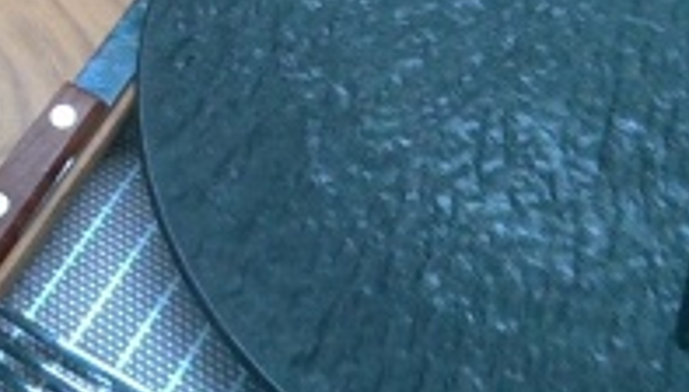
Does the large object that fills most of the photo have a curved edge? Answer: Yes, its visible edge is curved.
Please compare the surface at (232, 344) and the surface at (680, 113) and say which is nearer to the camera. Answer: surface at (232, 344)
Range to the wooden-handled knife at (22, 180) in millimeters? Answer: 172
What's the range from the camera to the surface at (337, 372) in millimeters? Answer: 157
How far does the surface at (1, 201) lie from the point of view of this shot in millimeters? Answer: 170
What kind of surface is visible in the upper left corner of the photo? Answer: A light brown wooden surface is visible there.
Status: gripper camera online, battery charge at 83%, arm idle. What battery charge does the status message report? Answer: 83%
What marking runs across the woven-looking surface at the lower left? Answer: Pale parallel lines
